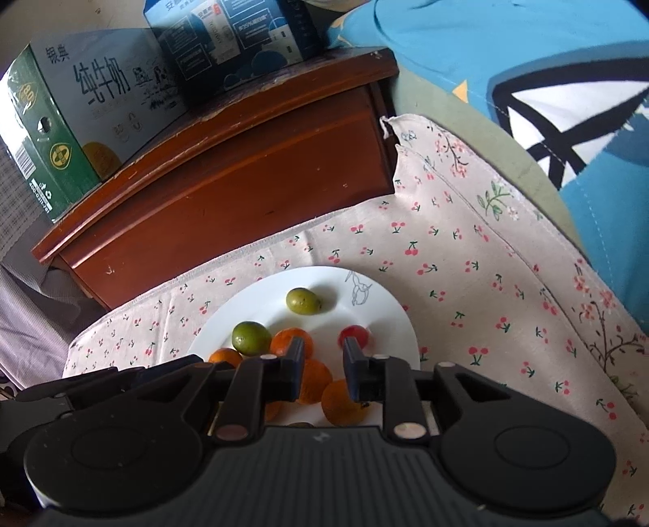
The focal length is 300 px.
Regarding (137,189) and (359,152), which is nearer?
(137,189)

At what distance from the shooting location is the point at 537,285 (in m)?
0.153

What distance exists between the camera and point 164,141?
0.238 metres

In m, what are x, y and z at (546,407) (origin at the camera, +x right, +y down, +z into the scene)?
(0.057, 0.034, 0.054)

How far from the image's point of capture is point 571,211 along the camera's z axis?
0.101 meters

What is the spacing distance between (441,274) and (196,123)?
259 millimetres

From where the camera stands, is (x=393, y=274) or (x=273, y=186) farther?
(x=273, y=186)

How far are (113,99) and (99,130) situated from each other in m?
0.064

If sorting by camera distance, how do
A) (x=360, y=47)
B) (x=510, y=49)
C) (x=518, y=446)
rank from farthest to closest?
(x=360, y=47)
(x=510, y=49)
(x=518, y=446)

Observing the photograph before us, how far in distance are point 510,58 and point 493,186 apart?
8.5 centimetres

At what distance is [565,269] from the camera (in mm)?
121

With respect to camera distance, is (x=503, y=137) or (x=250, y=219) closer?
(x=503, y=137)

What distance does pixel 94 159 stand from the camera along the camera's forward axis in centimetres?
23.1

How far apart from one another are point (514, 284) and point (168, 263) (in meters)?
0.368

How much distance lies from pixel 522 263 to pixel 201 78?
0.533 metres

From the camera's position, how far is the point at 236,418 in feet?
0.198

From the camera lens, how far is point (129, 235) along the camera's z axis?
304 millimetres

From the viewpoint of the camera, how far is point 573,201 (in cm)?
9.8

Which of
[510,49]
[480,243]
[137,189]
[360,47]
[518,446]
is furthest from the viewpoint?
[360,47]

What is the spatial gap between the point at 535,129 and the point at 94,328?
0.560m

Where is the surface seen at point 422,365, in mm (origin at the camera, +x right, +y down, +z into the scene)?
(73, 66, 199)

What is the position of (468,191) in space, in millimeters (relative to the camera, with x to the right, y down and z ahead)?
(110, -60, 200)

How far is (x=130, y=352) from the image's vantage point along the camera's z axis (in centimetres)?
31.3
